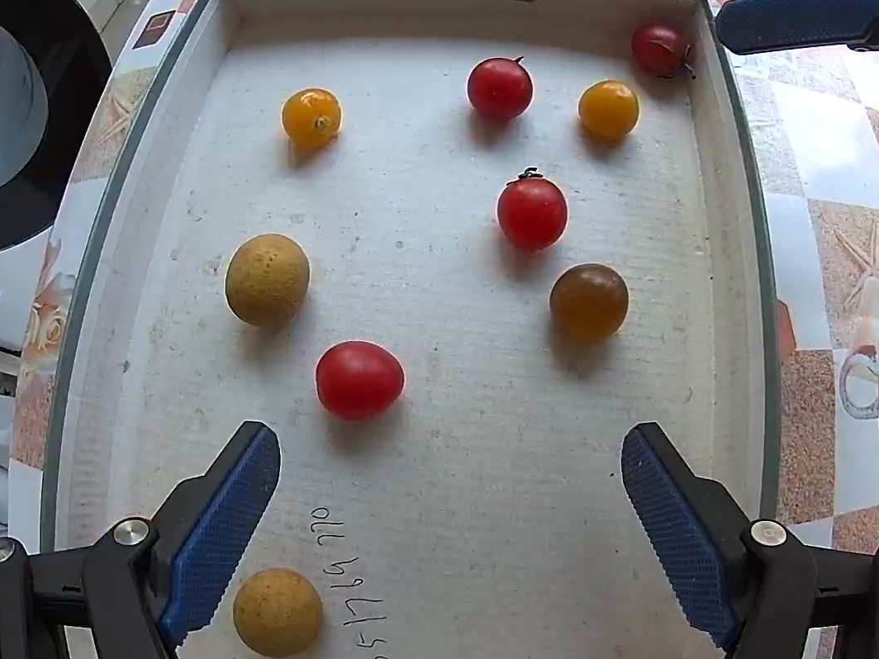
Which way should I push the red cherry tomato located at (534, 212) to get it closer to the yellow cherry tomato located at (313, 115): left or right, from the camera's view?
Left.
A vertical line sweeps across the photo from right to left. Which does it reach last, the yellow cherry tomato located at (313, 115) or the red cherry tomato located at (534, 212)?
The yellow cherry tomato.
